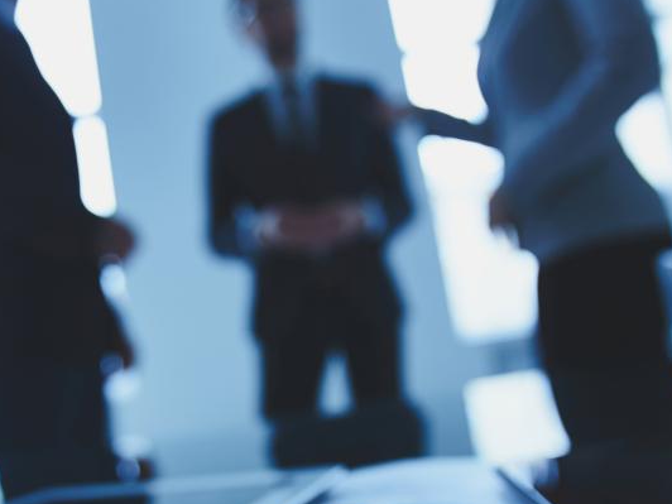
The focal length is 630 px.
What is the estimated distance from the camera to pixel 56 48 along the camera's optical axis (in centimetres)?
282

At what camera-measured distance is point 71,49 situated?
285cm

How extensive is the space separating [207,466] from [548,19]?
2.66ft

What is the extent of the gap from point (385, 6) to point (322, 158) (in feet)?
4.61

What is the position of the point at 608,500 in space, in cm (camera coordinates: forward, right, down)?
(31, 13, 12)

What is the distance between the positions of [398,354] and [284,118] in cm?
66

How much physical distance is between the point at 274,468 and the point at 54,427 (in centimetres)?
61

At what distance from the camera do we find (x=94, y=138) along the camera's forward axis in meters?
2.79

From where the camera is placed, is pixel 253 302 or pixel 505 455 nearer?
pixel 505 455

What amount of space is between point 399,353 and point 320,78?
744 millimetres

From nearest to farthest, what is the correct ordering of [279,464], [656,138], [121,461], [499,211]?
[279,464], [121,461], [499,211], [656,138]

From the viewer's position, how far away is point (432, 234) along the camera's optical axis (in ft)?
8.90

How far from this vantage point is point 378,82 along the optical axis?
9.06 ft

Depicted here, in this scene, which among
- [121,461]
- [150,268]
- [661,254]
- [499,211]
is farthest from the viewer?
[150,268]

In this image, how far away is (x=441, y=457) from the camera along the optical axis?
0.55m

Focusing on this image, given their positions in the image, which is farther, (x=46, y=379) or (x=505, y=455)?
(x=46, y=379)

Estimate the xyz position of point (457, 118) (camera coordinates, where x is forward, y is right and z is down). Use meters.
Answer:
(1.09, 0.18, -0.21)

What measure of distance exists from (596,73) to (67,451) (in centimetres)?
90

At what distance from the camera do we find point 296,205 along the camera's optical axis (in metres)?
1.51

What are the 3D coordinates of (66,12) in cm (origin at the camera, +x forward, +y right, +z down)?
(290, -125, -109)

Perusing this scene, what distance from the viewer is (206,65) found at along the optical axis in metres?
2.78

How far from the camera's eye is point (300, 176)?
1613 mm

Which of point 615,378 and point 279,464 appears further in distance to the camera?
point 615,378
